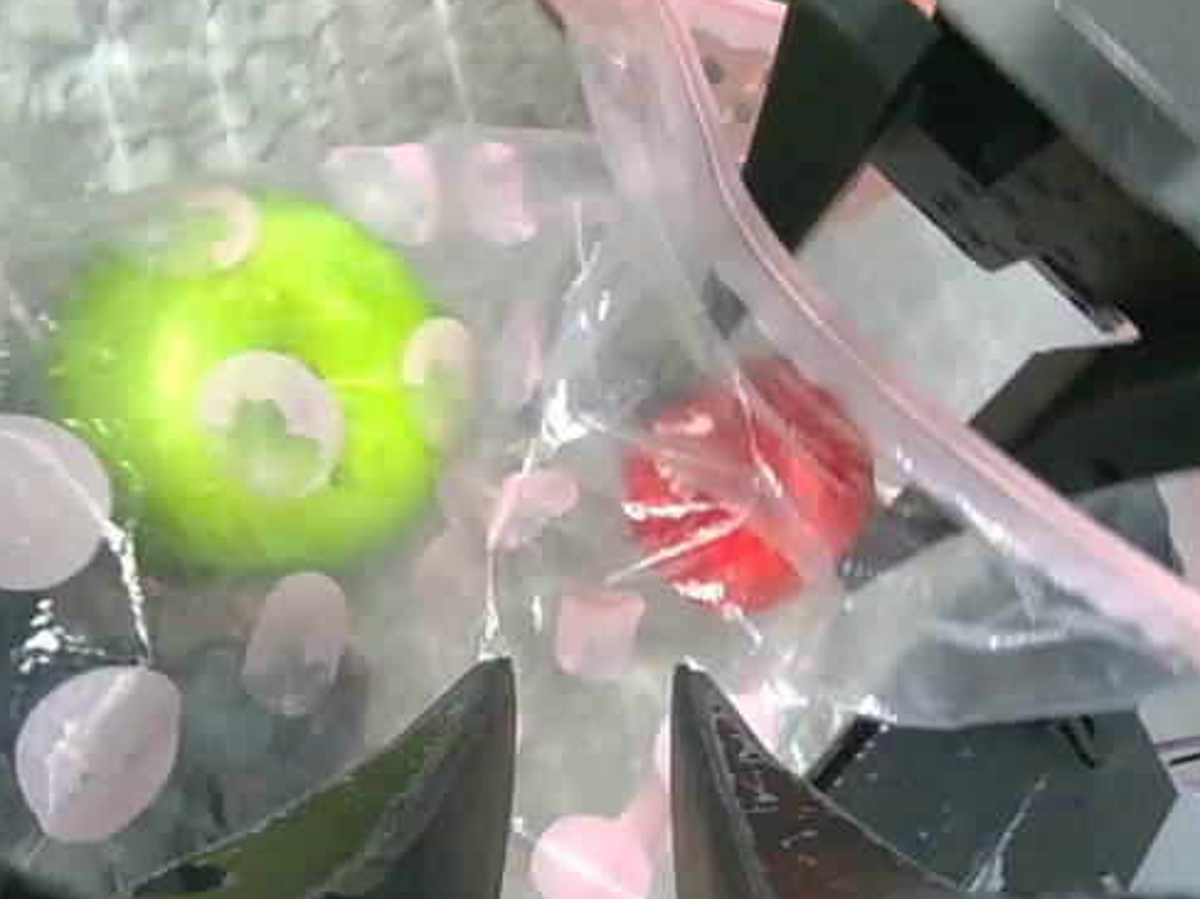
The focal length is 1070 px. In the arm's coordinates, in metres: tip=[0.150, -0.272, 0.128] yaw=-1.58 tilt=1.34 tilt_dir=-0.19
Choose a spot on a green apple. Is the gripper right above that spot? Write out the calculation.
Green apple: pixel (245, 407)
Where the gripper would land: (301, 800)
Gap right in the image ≈ -0.042 m
Gap up in the image ≈ 0.051 m
Image right, in the arm's axes = (cos(yaw), sin(yaw)) = (cos(-1.58), sin(-1.58)) = (-0.009, -1.000)
Image up, in the arm's axes = (-sin(yaw), cos(yaw)) = (1.000, -0.009)
Move = gap right × image right + gap up × image up = -0.042 × (-0.009, -1.000) + 0.051 × (1.000, -0.009) = (0.051, 0.042) m
Goal = tip + move = (0.150, -0.272) + (0.051, 0.042) = (0.201, -0.230) m
Distance to move = √(0.051² + 0.042²) = 0.066 m
Lined up (within 0.02 m)? 0.066 ≥ 0.02, so no
